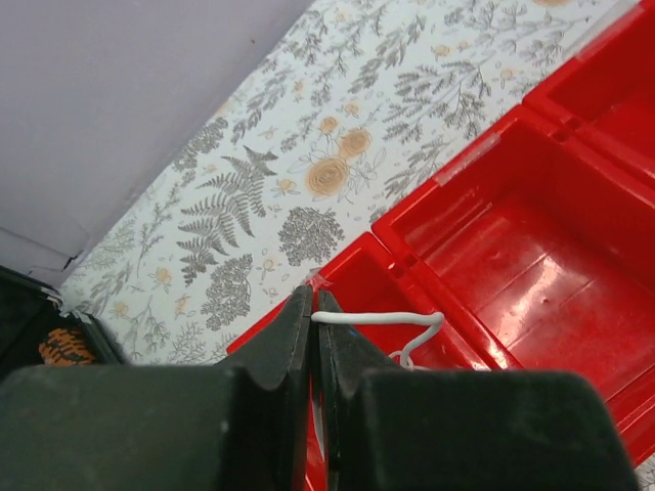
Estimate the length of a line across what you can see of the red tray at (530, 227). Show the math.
Physical span ≈ 11.7 cm
Edges: (498, 358), (627, 175)
Span in the image = sqrt((627 - 498)^2 + (358 - 175)^2) = 224 px
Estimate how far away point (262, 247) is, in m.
0.37
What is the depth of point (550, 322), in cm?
26.1
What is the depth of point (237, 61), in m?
0.47
